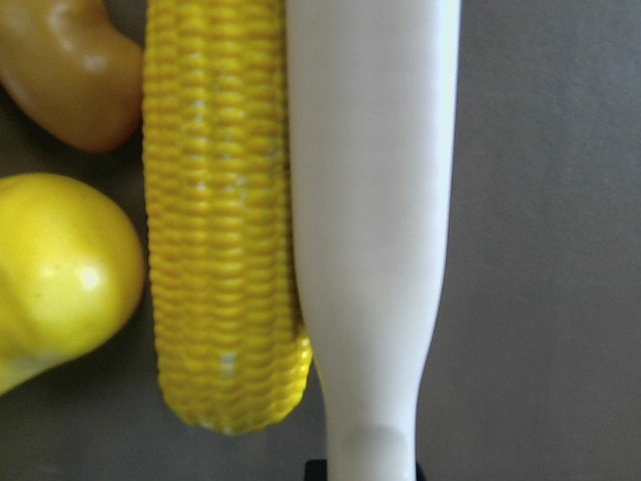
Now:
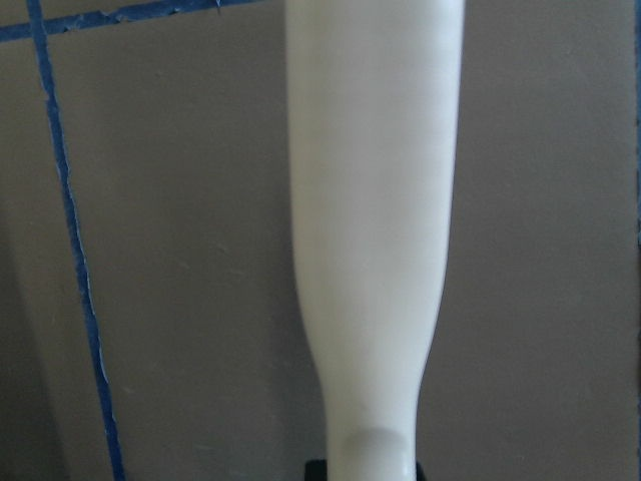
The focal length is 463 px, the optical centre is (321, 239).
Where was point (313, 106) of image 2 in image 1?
moved
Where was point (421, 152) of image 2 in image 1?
moved
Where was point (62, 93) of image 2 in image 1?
out of view
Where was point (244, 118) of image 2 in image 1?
out of view
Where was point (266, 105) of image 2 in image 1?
out of view
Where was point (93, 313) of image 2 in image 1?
out of view
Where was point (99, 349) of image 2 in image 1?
out of view
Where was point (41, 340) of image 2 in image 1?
out of view
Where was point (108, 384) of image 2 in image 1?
out of view
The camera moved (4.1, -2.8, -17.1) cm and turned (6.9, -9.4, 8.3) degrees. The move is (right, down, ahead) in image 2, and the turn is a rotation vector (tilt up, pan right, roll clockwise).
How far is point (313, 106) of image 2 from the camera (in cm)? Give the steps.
Match in image 1: it moved, so can't triangulate
Depth by eye ≈ 11.8 cm
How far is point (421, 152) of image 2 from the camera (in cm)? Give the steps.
Match in image 1: it moved, so can't triangulate
Depth by eye ≈ 11.6 cm
